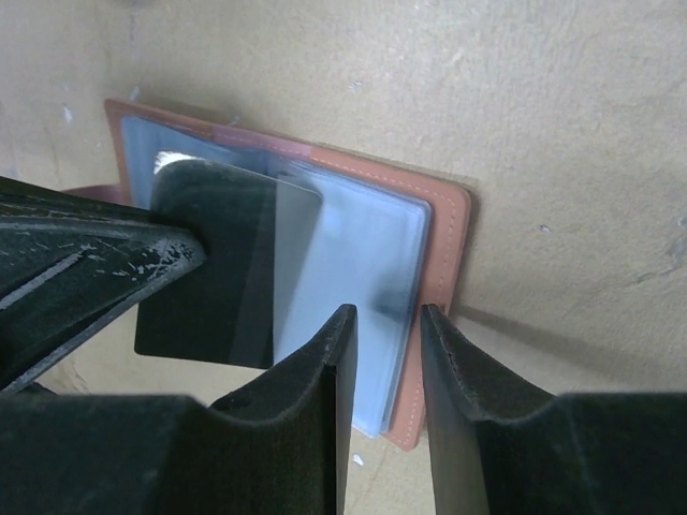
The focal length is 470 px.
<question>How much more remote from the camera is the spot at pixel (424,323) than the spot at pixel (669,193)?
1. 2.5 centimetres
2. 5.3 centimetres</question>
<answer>1. 2.5 centimetres</answer>
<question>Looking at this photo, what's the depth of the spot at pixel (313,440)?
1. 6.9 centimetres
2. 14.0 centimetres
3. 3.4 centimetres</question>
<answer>1. 6.9 centimetres</answer>
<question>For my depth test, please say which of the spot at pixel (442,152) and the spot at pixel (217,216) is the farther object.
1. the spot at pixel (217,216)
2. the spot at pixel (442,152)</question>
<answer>1. the spot at pixel (217,216)</answer>
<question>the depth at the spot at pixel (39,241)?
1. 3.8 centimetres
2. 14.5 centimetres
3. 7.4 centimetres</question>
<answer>2. 14.5 centimetres</answer>
